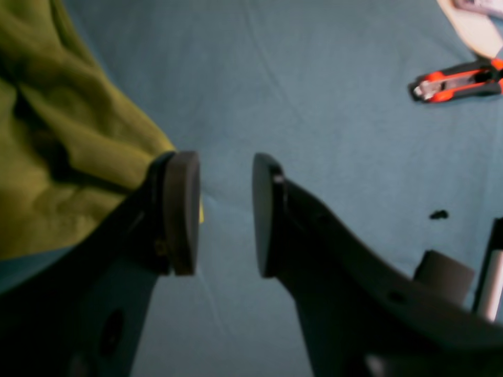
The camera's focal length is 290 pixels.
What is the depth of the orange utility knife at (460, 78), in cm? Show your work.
Real size ≈ 3.6 cm
Edge pixels: (458, 65), (463, 97)
Apparent size = √((463 - 458)² + (97 - 65)²) = 32 px
Distance = focal length × real size / apparent size = 290 × 3.6 / 32 = 32.6 cm
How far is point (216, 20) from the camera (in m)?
0.230
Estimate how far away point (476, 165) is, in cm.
32.2
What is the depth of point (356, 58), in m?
0.275
